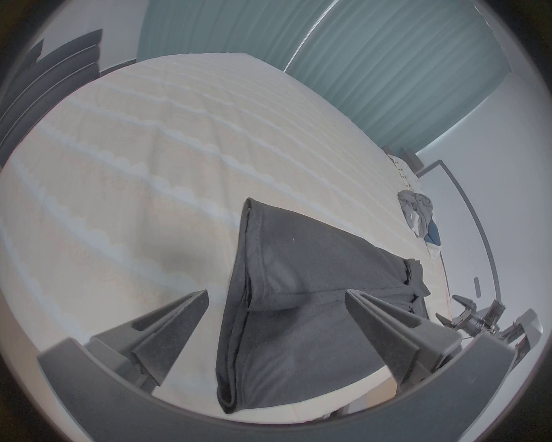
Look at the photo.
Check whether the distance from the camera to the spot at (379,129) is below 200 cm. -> yep
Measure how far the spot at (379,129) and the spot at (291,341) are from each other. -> around 187.2 cm
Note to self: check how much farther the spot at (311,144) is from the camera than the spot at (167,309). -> around 26.5 cm
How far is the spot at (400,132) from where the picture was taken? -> around 115.1 cm
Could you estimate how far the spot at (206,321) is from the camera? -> around 9.9 cm
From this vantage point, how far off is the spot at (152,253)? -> around 10.0 cm
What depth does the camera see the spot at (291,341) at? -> around 11.2 cm
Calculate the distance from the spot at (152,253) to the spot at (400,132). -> around 205.5 cm
